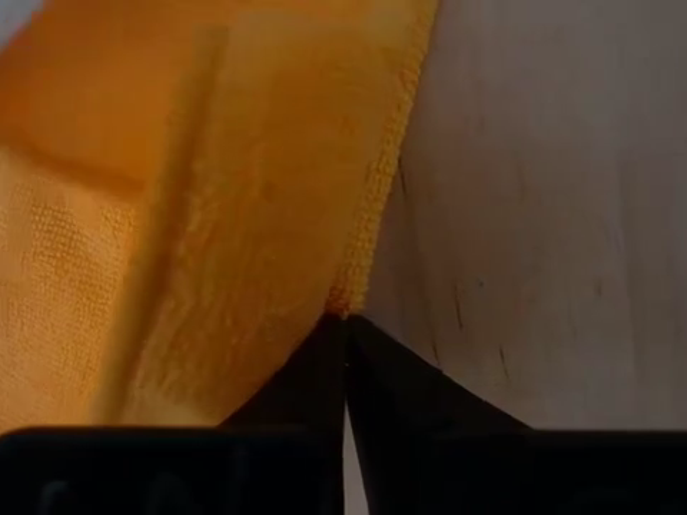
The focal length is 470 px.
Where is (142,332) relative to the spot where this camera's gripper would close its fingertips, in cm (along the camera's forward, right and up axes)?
(0.1, -5.2, 0.2)

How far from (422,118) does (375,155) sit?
13mm

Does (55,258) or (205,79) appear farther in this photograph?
(55,258)

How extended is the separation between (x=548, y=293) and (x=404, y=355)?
1.70 inches

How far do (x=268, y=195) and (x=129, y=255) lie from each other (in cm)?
4.1

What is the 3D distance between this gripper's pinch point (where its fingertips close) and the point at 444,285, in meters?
0.025

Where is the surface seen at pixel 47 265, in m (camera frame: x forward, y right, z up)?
(0.126, -0.084, -0.002)

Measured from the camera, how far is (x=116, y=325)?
0.381 feet

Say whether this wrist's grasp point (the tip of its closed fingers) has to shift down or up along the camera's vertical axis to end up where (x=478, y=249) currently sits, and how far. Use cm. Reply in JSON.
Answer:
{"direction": "up", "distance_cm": 2.2}

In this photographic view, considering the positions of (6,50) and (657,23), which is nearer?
(657,23)

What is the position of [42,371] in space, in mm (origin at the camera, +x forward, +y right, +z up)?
(131, -90, -34)

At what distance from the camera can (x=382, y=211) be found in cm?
10.9

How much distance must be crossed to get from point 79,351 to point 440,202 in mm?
107

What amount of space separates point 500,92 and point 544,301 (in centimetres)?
4.7

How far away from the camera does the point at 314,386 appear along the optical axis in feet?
0.225

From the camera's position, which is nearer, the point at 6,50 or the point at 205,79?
the point at 205,79

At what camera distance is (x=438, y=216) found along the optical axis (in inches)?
4.25

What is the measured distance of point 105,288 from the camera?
0.122 metres

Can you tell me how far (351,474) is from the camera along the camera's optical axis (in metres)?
0.121

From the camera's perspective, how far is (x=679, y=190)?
100 mm

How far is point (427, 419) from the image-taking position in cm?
6.1

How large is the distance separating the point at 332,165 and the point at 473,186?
32mm

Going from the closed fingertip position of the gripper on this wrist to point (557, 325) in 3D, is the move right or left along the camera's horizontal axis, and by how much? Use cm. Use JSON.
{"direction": "right", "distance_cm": 4.6}

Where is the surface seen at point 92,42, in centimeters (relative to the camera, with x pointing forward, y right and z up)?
(11.7, -6.6, 5.7)

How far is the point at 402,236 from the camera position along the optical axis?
110 mm
